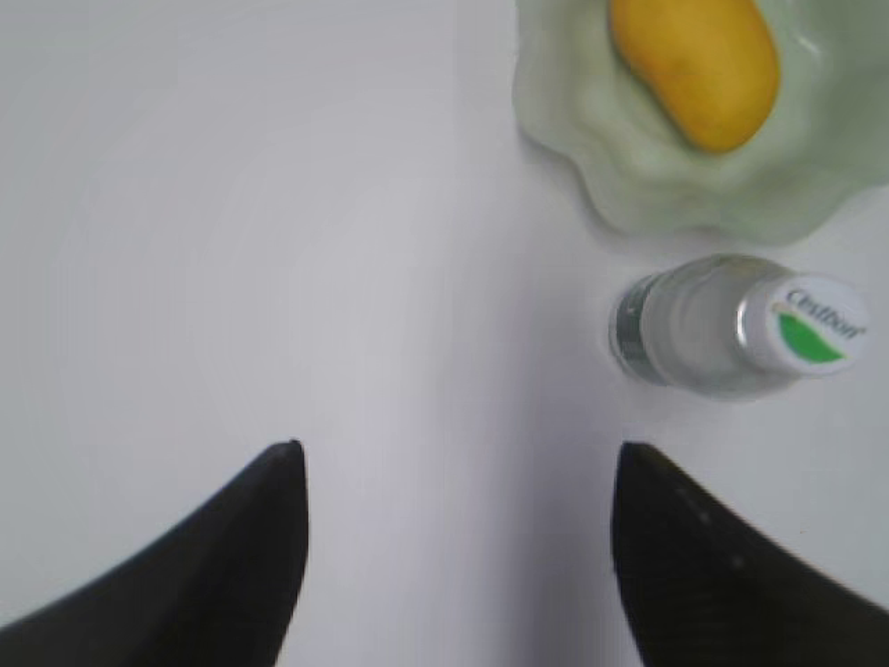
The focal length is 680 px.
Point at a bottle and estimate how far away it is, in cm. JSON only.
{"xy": [723, 325], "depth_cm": 22.3}
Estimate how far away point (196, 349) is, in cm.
37.7
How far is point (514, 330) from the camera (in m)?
0.370
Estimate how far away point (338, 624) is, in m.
0.364
